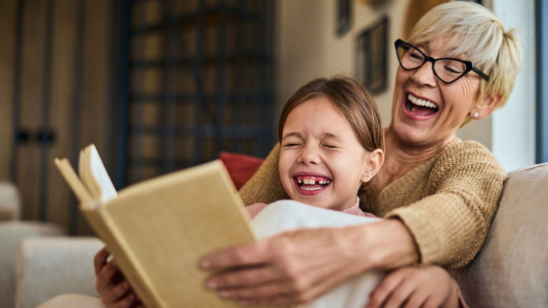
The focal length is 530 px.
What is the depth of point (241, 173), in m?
1.721
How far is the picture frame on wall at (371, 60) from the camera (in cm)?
255.9
